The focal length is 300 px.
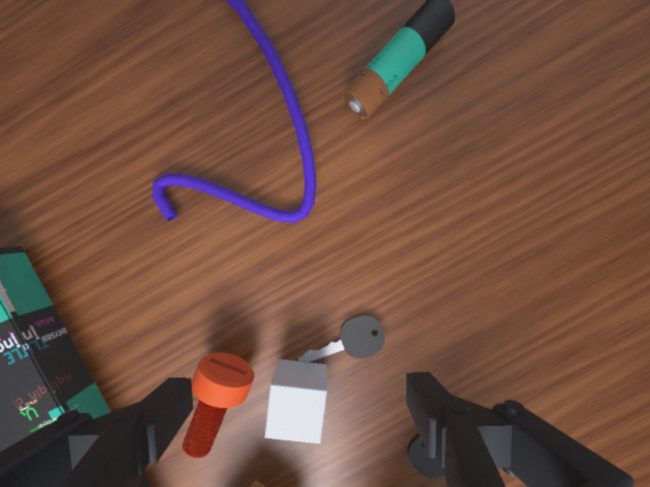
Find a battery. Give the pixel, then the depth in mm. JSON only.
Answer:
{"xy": [399, 57], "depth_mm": 150}

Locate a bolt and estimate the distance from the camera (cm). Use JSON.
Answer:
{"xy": [215, 389], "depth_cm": 14.8}

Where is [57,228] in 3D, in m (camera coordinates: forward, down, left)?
(0.172, -0.008, 0.152)

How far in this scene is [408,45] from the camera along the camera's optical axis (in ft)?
0.49

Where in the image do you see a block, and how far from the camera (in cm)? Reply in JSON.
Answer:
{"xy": [297, 402], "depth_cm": 15.0}

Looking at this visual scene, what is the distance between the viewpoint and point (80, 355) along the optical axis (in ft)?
0.58

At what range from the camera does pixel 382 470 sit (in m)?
0.18

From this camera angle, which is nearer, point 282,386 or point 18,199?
point 282,386

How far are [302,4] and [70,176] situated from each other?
0.524ft

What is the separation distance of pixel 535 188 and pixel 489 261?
4.9cm

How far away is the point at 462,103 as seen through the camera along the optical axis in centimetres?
16.9

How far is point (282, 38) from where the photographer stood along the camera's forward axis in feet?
0.55

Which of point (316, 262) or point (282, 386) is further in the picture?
point (316, 262)

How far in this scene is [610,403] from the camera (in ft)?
0.60

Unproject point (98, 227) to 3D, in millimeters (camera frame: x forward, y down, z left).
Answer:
(172, -9, 129)

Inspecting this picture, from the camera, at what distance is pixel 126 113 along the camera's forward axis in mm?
168

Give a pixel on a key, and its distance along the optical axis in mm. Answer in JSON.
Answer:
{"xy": [352, 340], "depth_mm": 175}

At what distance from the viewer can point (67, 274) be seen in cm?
17.4

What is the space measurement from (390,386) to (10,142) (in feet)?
0.84

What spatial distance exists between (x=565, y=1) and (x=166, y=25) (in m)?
0.22
